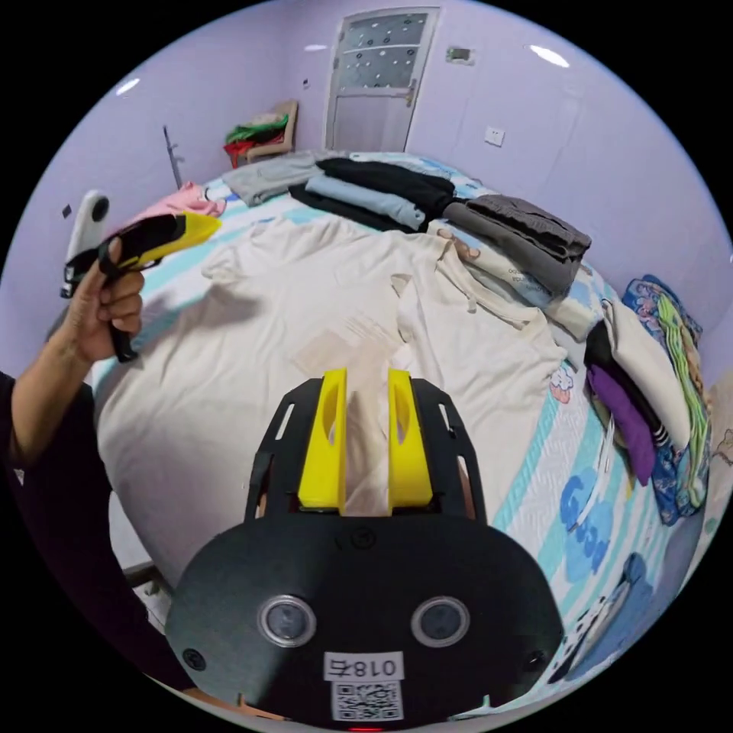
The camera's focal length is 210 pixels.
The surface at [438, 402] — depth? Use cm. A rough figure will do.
Close to 9 cm.

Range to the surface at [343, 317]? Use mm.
Looks like 228 mm.

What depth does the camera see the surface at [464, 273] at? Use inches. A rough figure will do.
It's 11 in away.

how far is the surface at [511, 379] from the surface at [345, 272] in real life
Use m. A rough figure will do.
About 0.25 m apart.

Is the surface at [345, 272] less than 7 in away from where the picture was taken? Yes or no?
No.

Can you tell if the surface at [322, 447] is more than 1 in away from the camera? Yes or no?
Yes.

